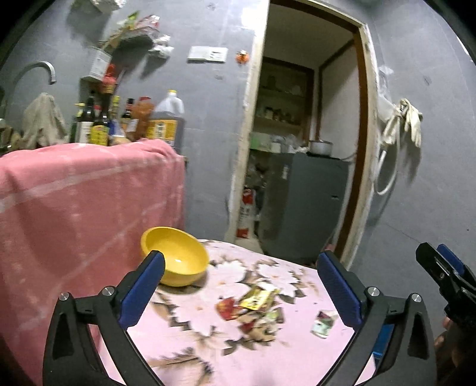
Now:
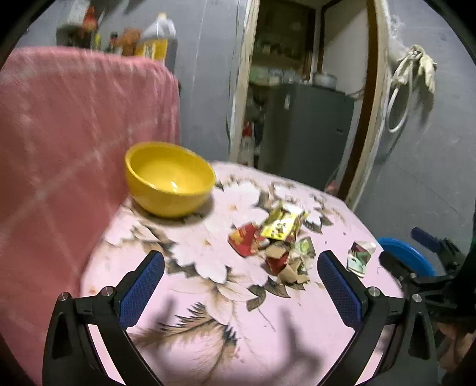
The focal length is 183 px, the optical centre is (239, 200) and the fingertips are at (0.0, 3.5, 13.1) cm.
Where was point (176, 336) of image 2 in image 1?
[171, 365]
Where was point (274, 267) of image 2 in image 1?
[245, 329]
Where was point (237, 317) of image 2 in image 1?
[215, 358]
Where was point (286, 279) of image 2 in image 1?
[254, 338]
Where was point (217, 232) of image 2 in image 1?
[208, 300]
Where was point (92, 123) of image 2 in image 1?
[117, 213]
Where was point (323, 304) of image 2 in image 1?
[283, 357]
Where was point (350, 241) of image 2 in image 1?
[318, 310]
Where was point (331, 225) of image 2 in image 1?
[304, 297]
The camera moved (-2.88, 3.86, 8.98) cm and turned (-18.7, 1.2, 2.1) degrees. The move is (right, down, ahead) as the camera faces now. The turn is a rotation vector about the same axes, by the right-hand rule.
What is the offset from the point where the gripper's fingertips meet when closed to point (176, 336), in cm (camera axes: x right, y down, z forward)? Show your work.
In image 1: (171, 365)
Lens distortion: too large to triangulate
Estimated depth ~ 11.8 cm
Right of the camera ~ -5.4 cm
Down from the camera ~ 11.8 cm
From the fingertips = (right, down, depth) - fingertips = (-5.4, 11.8, 11.8) - (0.0, 3.5, 13.1) = (-5.4, 8.3, -1.3) cm
Between the fingers? no
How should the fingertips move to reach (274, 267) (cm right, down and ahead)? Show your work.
In image 1: (245, 329)
Lens distortion: large, but it mostly cancels out here
Corrected for the turn = (245, 329) rotated by (18.7, -1.2, -2.1) degrees = (244, 254)
Shift in x = 244 - 274 = -30 px
Pixels from centre = 244 - 239 = 5 px
Depth = (focal length * move right - pixels from centre * move ahead) / shift = (183 * (-2.88) - 5 * 8.98) / (-30) = (-527.04 - 44.9) / (-30) = -571.94 / (-30) = 19.1 cm
Right of the camera ~ 3.9 cm
Down from the camera ~ 7.5 cm
From the fingertips = (right, down, depth) - fingertips = (3.9, 7.5, 19.1) - (0.0, 3.5, 13.1) = (3.9, 4.0, 6.0) cm
Between the fingers? no
